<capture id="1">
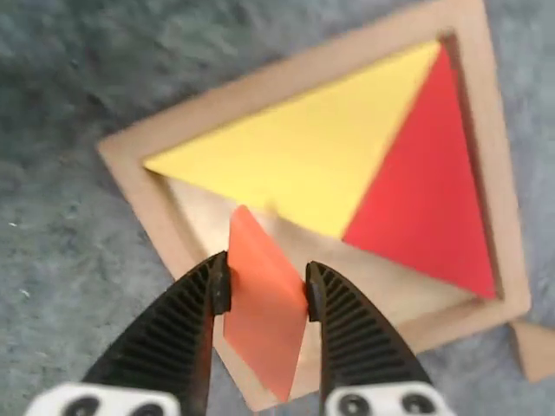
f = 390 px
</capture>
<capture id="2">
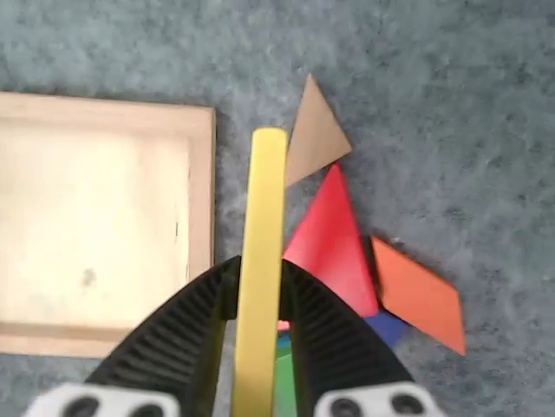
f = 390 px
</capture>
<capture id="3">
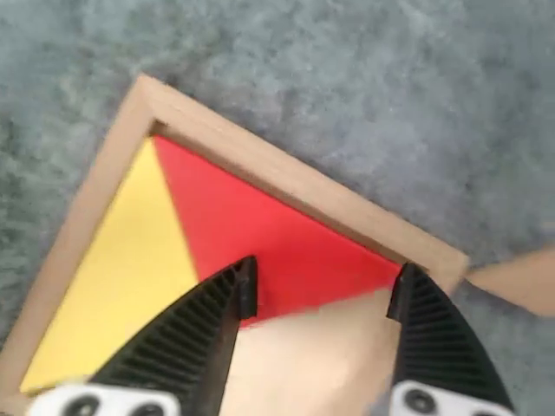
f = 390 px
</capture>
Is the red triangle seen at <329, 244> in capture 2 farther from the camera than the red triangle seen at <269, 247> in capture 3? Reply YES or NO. YES
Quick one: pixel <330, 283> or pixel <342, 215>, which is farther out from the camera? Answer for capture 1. pixel <342, 215>
